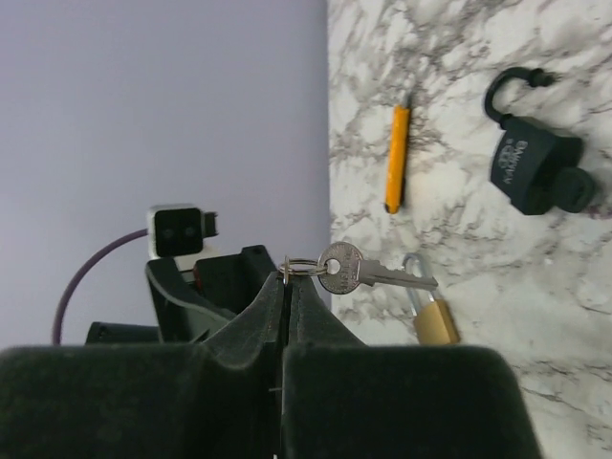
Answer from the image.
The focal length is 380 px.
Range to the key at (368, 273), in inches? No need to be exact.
It's roughly 6in from the lens.

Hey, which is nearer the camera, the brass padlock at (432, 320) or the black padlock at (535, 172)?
Going with the black padlock.

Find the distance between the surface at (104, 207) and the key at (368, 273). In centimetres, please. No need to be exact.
66cm or so.

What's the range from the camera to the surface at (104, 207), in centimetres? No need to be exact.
67cm or so.

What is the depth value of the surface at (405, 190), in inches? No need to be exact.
18in.

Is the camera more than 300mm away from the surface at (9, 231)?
Yes.

